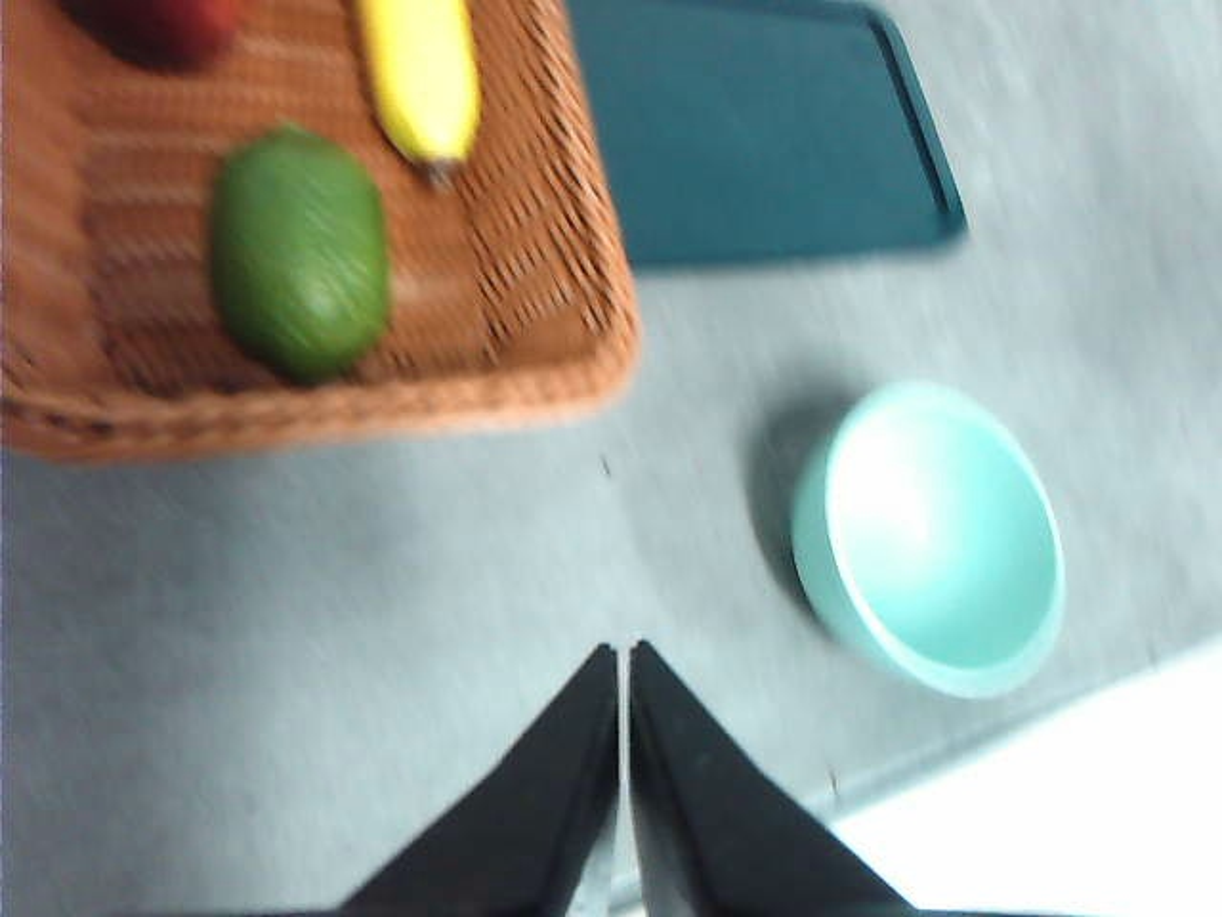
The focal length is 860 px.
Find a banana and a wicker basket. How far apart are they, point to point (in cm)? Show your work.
Banana: at (424, 79), depth ≈ 31.5 cm
Wicker basket: at (380, 394), depth ≈ 26.3 cm
Difference across the image ≈ 11.8 cm
Depth difference = 31.5 − 26.3 = 5.2 cm
Distance = √(difference across the image² + depth difference²) = √(11.8² + 5.2²) = 12.9 cm
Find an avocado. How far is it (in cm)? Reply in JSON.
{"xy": [300, 253], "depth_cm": 26.1}
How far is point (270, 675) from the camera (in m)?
0.276
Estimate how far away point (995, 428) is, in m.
0.376
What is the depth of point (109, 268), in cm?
28.7
